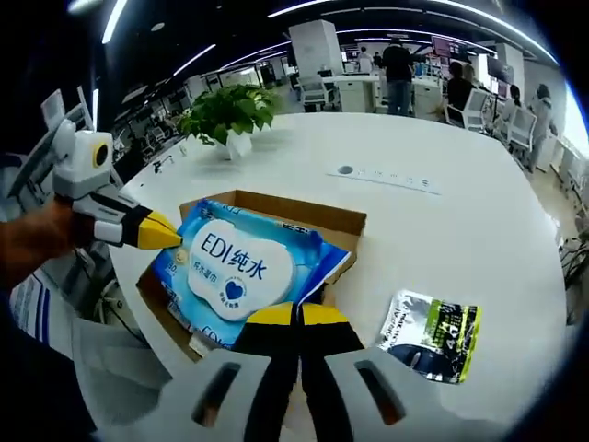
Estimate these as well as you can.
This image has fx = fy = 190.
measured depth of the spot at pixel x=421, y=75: 2.792 meters
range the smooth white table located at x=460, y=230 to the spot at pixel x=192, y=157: 1.161 meters
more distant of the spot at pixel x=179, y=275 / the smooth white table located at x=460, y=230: the smooth white table located at x=460, y=230
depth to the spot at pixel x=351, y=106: 2.647 meters
